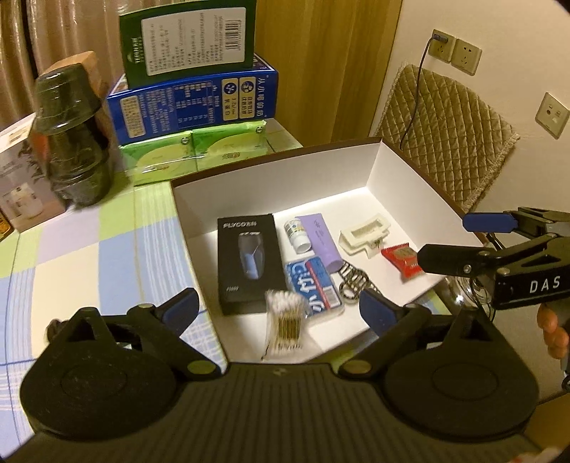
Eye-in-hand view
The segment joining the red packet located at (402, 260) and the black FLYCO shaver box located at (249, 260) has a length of 21.8 centimeters.
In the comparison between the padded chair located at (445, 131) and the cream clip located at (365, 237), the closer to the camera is the cream clip.
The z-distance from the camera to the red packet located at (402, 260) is 35.5 centimeters.
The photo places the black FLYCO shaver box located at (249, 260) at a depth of 31.9 centimeters.
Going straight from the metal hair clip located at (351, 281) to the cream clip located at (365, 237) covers 8.2 centimeters.
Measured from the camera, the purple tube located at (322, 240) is 37.4 centimeters away.
